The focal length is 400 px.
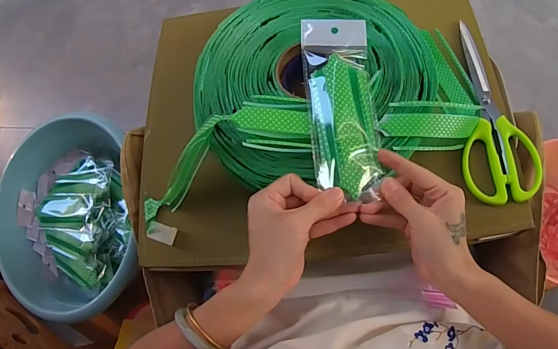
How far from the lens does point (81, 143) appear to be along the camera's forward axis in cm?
66.8

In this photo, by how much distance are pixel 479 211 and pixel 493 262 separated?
0.10 meters

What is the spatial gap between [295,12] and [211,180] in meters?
0.22

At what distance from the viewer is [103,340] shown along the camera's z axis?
2.043ft

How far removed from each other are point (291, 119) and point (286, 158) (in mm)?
38

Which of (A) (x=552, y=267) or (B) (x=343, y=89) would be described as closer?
(B) (x=343, y=89)

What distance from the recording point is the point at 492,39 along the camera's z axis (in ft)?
3.18

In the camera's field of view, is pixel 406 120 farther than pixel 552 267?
No

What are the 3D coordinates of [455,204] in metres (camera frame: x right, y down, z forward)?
(0.155, 0.029, 0.326)

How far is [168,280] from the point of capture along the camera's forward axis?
458mm

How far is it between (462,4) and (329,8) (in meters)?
0.20

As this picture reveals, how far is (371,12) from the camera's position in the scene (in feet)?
1.41

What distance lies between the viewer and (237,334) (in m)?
0.33

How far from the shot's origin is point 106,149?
0.69 meters

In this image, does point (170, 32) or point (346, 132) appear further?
point (170, 32)

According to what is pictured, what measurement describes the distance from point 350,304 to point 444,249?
10.9cm

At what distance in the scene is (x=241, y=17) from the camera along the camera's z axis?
45.4cm

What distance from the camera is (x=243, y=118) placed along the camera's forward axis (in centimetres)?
36.9

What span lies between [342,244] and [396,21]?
0.859 ft

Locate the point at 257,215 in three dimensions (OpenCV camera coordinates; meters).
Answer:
(-0.019, 0.035, 0.345)

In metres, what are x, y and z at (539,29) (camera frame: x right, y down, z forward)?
(0.785, -0.443, 0.963)
